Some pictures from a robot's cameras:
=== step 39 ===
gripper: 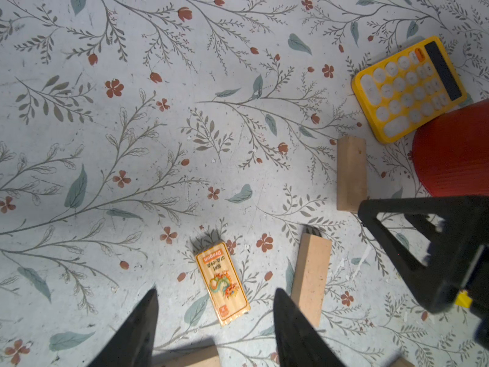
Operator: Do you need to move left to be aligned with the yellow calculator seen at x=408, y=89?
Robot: no
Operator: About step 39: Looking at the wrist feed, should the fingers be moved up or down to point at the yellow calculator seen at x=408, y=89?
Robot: up
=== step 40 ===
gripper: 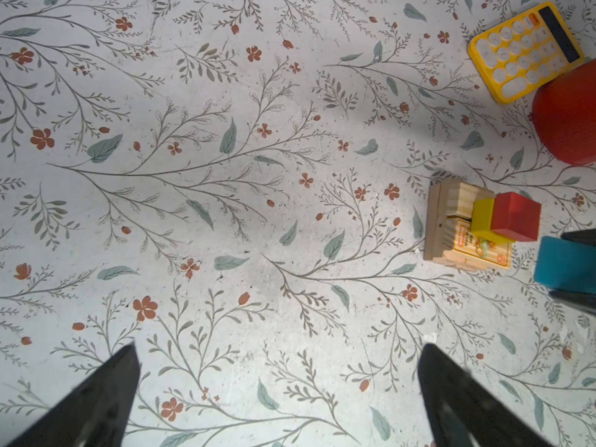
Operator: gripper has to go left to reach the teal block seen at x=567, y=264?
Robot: no
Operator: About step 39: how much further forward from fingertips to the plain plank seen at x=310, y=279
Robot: about 72 mm
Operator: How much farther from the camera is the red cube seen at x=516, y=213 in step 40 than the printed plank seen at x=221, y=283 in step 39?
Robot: 51 mm
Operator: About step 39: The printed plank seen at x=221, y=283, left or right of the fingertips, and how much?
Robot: 7 mm right
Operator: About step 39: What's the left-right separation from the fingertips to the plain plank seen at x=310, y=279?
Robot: 90 mm right
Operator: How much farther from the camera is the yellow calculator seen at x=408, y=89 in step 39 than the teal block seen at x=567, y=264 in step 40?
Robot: 69 mm
